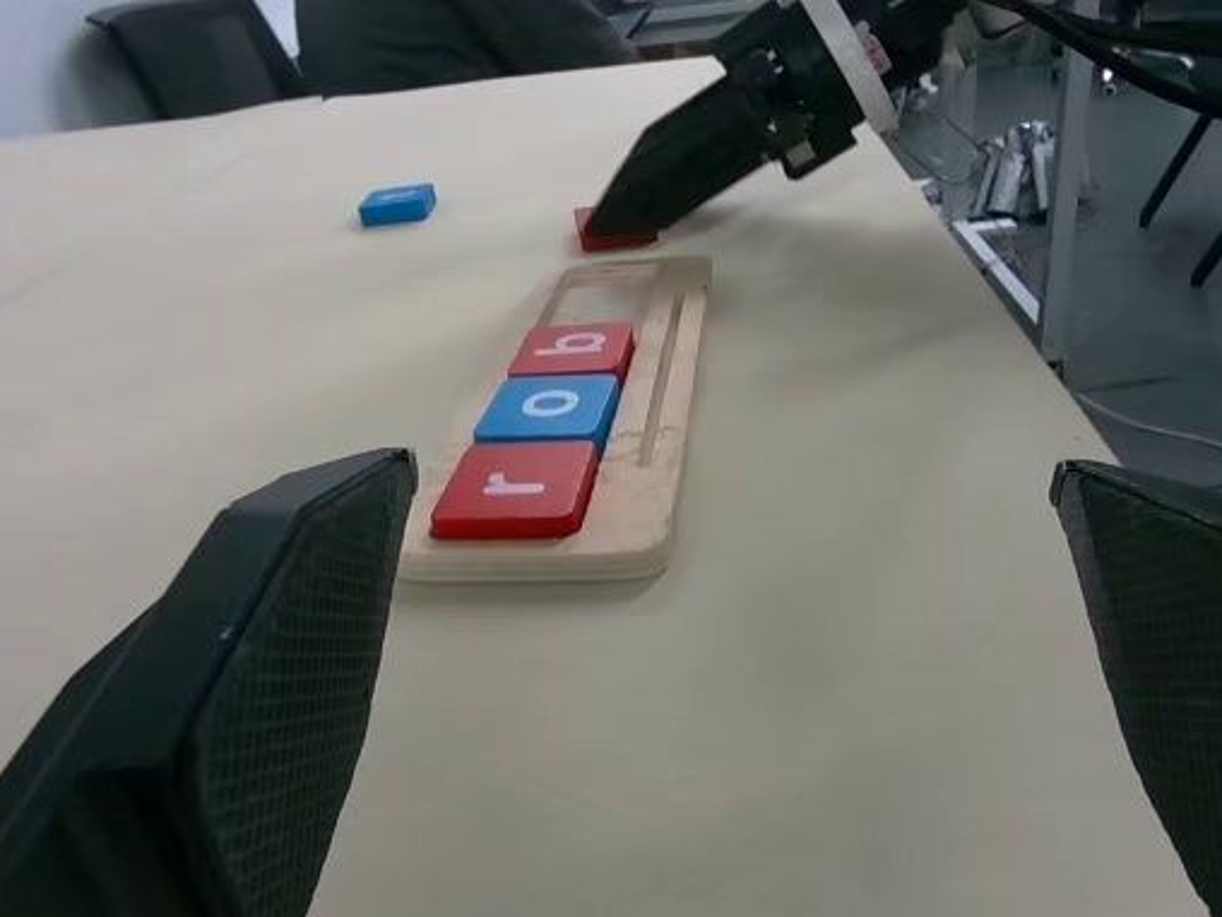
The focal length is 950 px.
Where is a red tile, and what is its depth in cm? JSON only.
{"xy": [511, 489], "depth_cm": 19.7}
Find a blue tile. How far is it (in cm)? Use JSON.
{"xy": [537, 405], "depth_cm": 22.9}
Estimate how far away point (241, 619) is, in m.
0.06
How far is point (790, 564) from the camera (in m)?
0.18
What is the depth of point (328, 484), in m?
0.08
